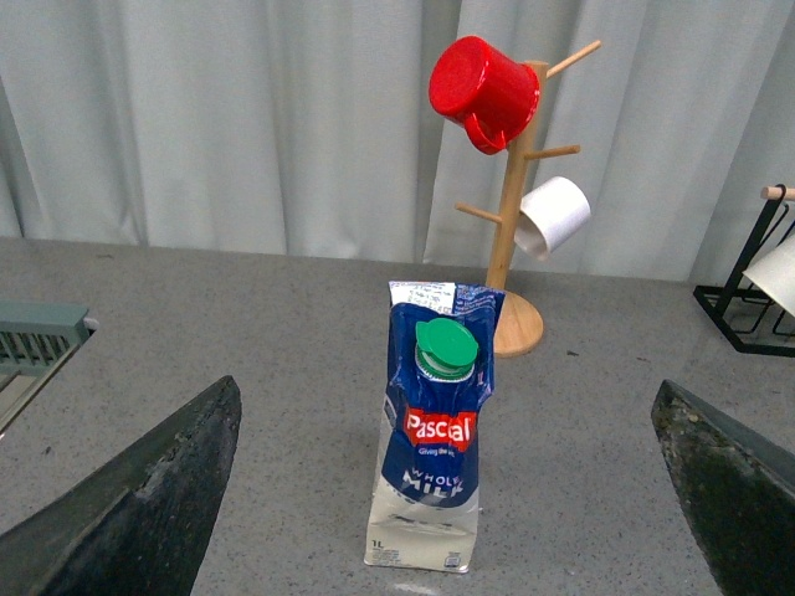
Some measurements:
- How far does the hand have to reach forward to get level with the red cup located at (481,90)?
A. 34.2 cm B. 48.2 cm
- A.
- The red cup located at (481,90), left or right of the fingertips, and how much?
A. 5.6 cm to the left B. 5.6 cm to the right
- B.
